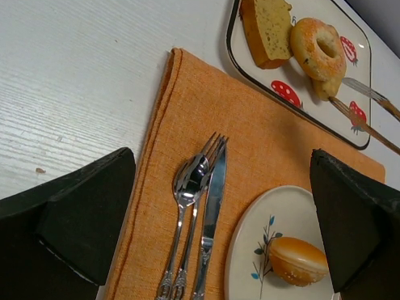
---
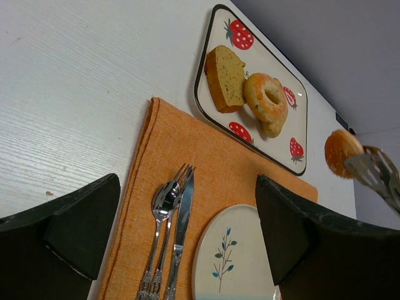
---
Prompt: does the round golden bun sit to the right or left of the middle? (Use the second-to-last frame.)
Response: Right.

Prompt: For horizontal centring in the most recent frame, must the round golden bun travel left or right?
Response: Left.

